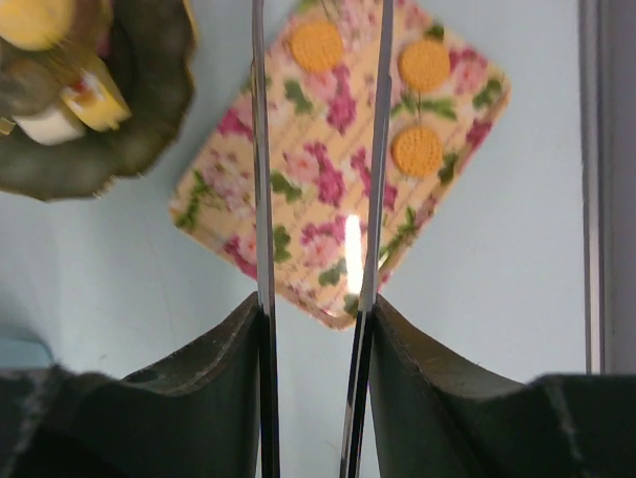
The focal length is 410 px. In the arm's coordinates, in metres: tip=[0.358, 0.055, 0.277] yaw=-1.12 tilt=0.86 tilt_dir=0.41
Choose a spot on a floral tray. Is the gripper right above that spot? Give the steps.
Floral tray: at (320, 112)
Going straight down, the gripper lands at: (307, 264)
Offset right in the image ≈ 0.013 m
Offset up in the image ≈ 0.145 m
Image right, in the arm's axes = (cos(yaw), sin(yaw)) = (cos(-1.12), sin(-1.12)) = (0.436, -0.900)
Image up, in the arm's axes = (-sin(yaw), cos(yaw)) = (0.900, 0.436)
Move = offset right · image right + offset up · image up = 0.013 · (0.436, -0.900) + 0.145 · (0.900, 0.436) = (0.136, 0.052) m
New position = tip + move = (0.358, 0.055) + (0.136, 0.052) = (0.494, 0.107) m
Length of the move = √(0.136² + 0.052²) = 0.146 m
Lined up (within 0.02 m)? 0.146 ≥ 0.02, so no
